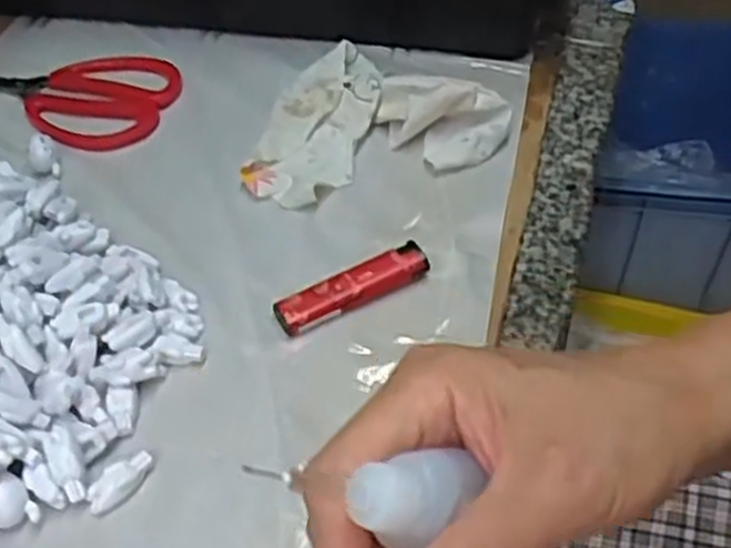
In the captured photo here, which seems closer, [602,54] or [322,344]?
[322,344]

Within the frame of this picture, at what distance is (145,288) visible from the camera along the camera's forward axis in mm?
383

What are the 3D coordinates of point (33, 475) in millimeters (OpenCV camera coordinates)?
(-130, 79, 327)

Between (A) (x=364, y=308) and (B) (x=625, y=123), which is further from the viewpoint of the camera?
(B) (x=625, y=123)

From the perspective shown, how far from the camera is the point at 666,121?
4.997ft

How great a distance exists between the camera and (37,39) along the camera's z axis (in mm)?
599

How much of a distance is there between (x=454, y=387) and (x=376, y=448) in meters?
0.03

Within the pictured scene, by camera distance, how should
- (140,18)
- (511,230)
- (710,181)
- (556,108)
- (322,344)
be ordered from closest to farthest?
(322,344) → (511,230) → (556,108) → (140,18) → (710,181)

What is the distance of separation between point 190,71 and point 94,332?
0.23 meters

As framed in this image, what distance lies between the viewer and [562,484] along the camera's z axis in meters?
0.21

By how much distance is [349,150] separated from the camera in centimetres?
46.9

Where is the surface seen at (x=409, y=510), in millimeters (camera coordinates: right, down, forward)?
(11, 58, 206)

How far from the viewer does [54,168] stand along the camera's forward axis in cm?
47.2

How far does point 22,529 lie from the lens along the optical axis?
1.053 ft

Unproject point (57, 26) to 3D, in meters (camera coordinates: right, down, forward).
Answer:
(-0.220, -0.177, 0.601)

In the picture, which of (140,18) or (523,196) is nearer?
(523,196)

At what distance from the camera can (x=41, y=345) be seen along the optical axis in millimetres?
363

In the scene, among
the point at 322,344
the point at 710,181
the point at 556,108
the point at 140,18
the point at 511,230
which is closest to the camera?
the point at 322,344

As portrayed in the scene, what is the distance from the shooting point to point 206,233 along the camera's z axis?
1.438ft

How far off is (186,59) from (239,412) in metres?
0.28

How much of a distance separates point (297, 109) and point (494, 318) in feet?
0.60

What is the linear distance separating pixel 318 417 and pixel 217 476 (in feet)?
0.16
